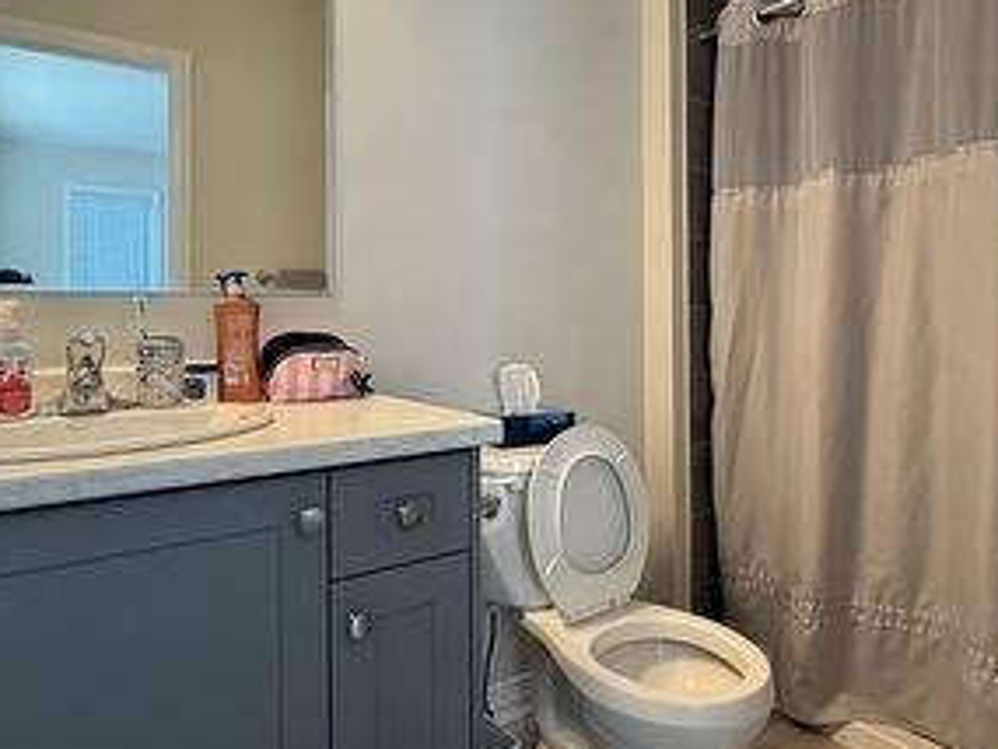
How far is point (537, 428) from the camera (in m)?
1.587
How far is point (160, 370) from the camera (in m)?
1.203
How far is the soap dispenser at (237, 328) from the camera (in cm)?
127.5
